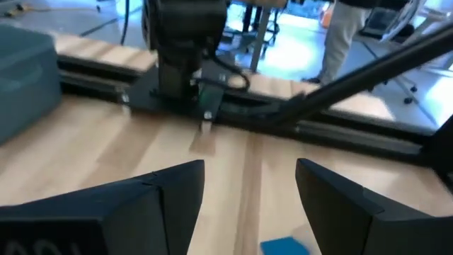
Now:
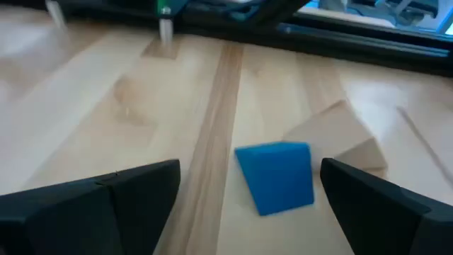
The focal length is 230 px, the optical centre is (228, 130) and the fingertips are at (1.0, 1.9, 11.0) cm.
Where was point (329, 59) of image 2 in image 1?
[328, 149]
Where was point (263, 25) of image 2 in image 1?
[280, 125]
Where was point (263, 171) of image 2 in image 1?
out of view
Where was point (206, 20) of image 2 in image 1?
[236, 118]
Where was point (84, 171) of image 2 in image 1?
out of view
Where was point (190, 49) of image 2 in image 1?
[223, 139]
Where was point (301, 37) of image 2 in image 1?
[307, 132]
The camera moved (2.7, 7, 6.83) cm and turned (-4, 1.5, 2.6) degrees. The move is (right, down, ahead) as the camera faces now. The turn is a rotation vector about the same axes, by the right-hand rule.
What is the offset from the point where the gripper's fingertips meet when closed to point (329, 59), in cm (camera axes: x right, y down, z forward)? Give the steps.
Match in image 1: (328, 149)
Lens distortion: small
With the camera's turn undone = (328, 149) rotated by (4, -1.5, -2.6) degrees = (321, 128)
Shift in y = 128 - 59 = 69 px
Pixels from centre = 128 - 130 = -2 px
Depth = (focal length × move down - pixels from centre × move ahead) / shift = (230 × 7 - (-2) × 6.83) / 69 = (1610 - (-13.66)) / 69 = 1623.66 / 69 = 23.5 cm
Right of the camera = (x - centre x) × depth / focal length = (329 - 228) × 23.5 / 230 = 10.3 cm
Down from the camera = (y - centre y) × depth / focal length = (59 - 130) × 23.5 / 230 = -7.3 cm
From the fingertips = (right, down, depth) - fingertips = (10.3, -7.3, 23.5) - (1.0, 1.9, 11.0) = (9.3, -9.2, 12.5) cm
Between the fingers? no
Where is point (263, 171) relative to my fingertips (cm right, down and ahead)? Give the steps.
Match in image 1: out of view, so can't triangulate
Depth ≈ 10.3 cm
Right of the camera = (x - centre x) × depth / focal length = (263 - 228) × 10.3 / 230 = 1.6 cm
Down from the camera = (y - centre y) × depth / focal length = (171 - 130) × 10.3 / 230 = 1.8 cm
From the fingertips = (right, down, depth) - fingertips = (1.6, 1.8, 10.3) - (1.0, 1.9, 11.0) = (0.6, -0.1, -0.7) cm
Between the fingers? yes
